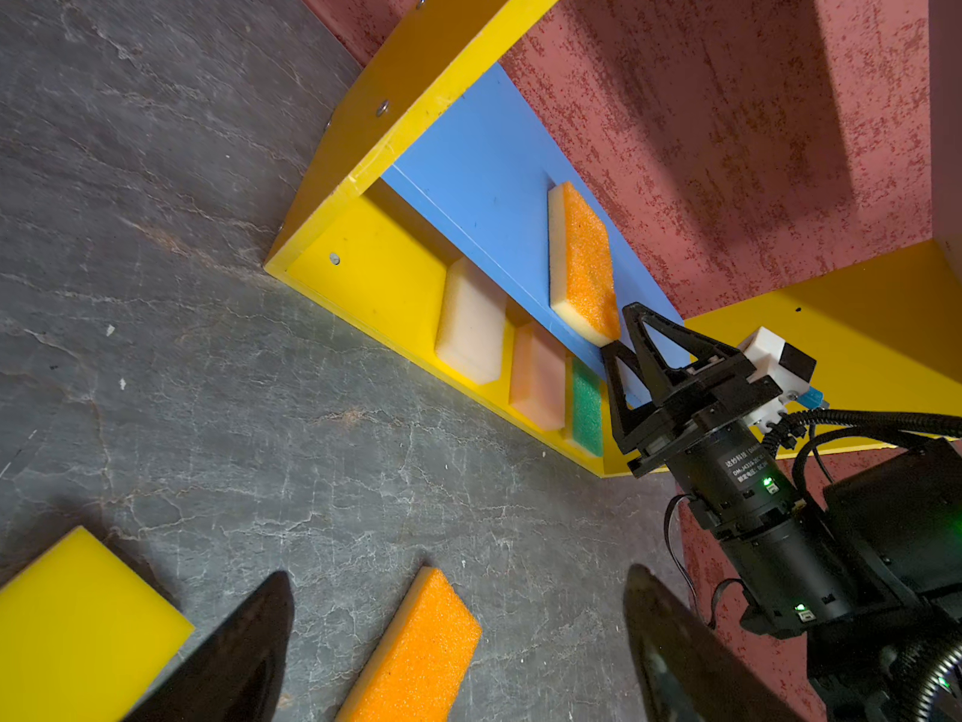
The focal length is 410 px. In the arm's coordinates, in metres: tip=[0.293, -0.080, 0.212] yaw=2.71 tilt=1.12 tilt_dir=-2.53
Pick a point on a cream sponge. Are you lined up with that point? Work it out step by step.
Cream sponge: pixel (469, 331)
Spot straight below the gripper: (186, 573)
Offset right in the picture ≈ 0.188 m
Offset up in the picture ≈ 0.192 m
Picture right, in the arm's axes = (cos(yaw), sin(yaw)) = (cos(2.71), sin(2.71)) = (-0.908, 0.418)
Picture up, in the arm's axes = (-sin(yaw), cos(yaw)) = (-0.418, -0.908)
Move = offset right · picture right + offset up · picture up = 0.188 · (-0.908, 0.418) + 0.192 · (-0.418, -0.908) = (-0.251, -0.096) m
New position = tip + move = (0.293, -0.080) + (-0.251, -0.096) = (0.042, -0.176) m
Distance to move = √((-0.251)² + (-0.096)²) = 0.269 m
Lined up (within 0.02 m)? 0.269 ≥ 0.02, so no
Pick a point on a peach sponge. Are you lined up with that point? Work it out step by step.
Peach sponge: pixel (539, 378)
Spot straight below the gripper: (186, 573)
Offset right in the picture ≈ 0.299 m
Offset up in the picture ≈ 0.177 m
Picture right, in the arm's axes = (cos(yaw), sin(yaw)) = (cos(2.71), sin(2.71)) = (-0.908, 0.418)
Picture up, in the arm's axes = (-sin(yaw), cos(yaw)) = (-0.418, -0.908)
Move = offset right · picture right + offset up · picture up = 0.299 · (-0.908, 0.418) + 0.177 · (-0.418, -0.908) = (-0.345, -0.036) m
New position = tip + move = (0.293, -0.080) + (-0.345, -0.036) = (-0.052, -0.116) m
Distance to move = √((-0.345)² + (-0.036)²) = 0.347 m
Lined up (within 0.02 m)? 0.347 ≥ 0.02, so no
